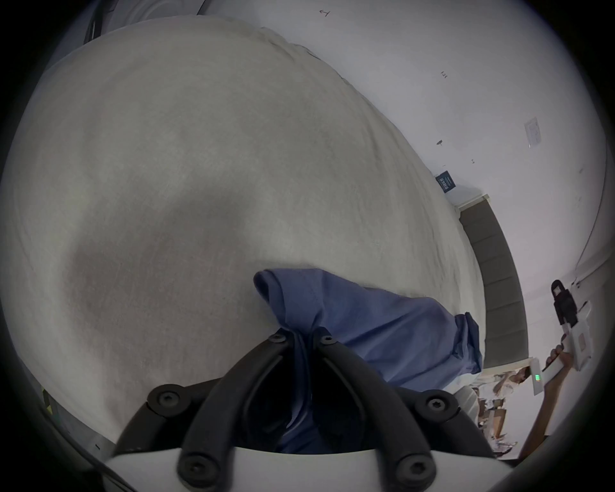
Question: I'd like the distance from the camera to the point at (416, 289). I need it in m.
Answer: approximately 0.216 m

Question: From where the camera sits, does the point at (231, 284) lie nearer than the point at (457, 184)? Reply YES or NO.
Answer: YES

Question: How far is the point at (231, 284) away from the point at (192, 252), in m?
Answer: approximately 0.027 m

Question: Distance from camera to the point at (332, 246): does it exceed 0.06 m? Reply YES or NO.
Answer: YES

Question: Along the viewing direction, how far away is the point at (422, 173), in m?
Answer: approximately 0.596 m

Question: Please give distance of the point at (274, 189) from the point at (416, 289). I need it in m.
Answer: approximately 0.218 m

Question: Relative to the camera, is the point at (274, 189) nearer than the point at (192, 252)? Reply YES or NO.
Answer: NO

